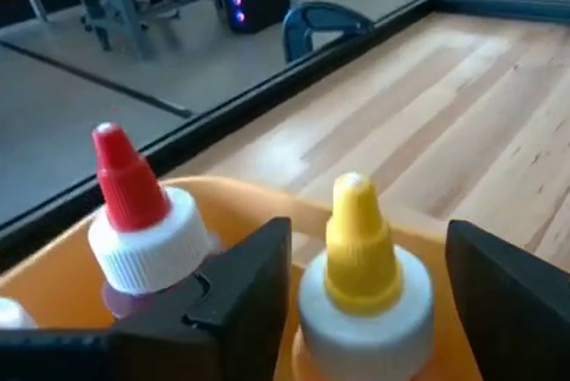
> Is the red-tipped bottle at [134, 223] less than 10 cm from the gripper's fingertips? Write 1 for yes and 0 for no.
1
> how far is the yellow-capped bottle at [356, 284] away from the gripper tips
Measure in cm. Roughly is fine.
3 cm
